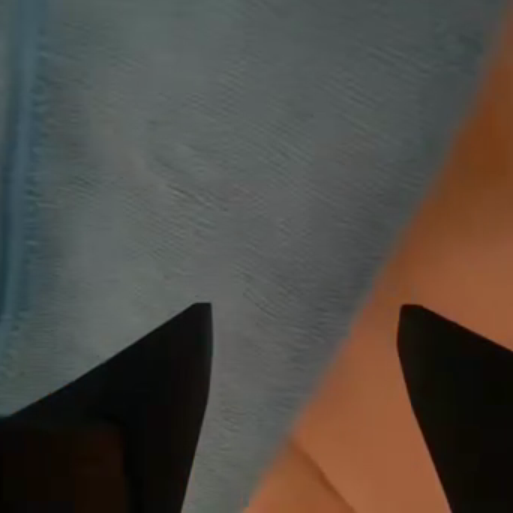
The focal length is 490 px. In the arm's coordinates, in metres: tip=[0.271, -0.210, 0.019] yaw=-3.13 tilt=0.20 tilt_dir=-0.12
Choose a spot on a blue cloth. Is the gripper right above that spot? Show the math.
Blue cloth: pixel (102, 147)
Going straight down, the gripper lands at: (325, 293)
Error right in the image ≈ -0.058 m
Error up in the image ≈ 0.038 m
Image right, in the arm's axes = (cos(yaw), sin(yaw)) = (cos(-3.13), sin(-3.13)) = (-1.000, -0.012)
Image up, in the arm's axes = (-sin(yaw), cos(yaw)) = (0.012, -1.000)
Move = error right * image right + error up * image up = -0.058 * (-1.000, -0.012) + 0.038 * (0.012, -1.000) = (0.058, -0.037) m
New position = tip + move = (0.271, -0.210) + (0.058, -0.037) = (0.329, -0.247) m
Distance to move = sqrt(0.058^2 + (-0.037)^2) = 0.069 m
Lined up (within 0.02 m)? 0.069 >= 0.02, so no
